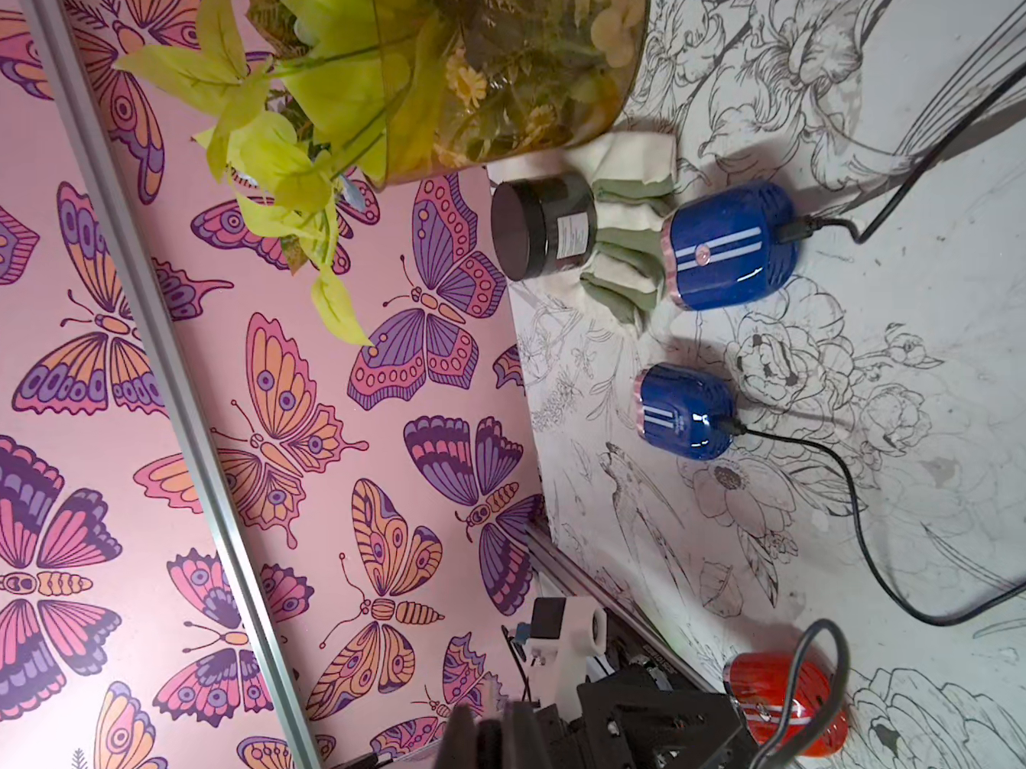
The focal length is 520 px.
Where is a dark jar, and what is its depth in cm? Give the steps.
Position in the image: (543, 215)
Edge pixels: (490, 233), (596, 219)
Apparent span = √((596 - 490)² + (233 - 219)²) = 107 px
Actual span ≈ 8.4 cm
Distance = focal length × actual span / apparent span = 520 × 8.4 / 107 = 40.8 cm
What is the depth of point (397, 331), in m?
0.666
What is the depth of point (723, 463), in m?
0.346
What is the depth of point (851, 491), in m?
0.247
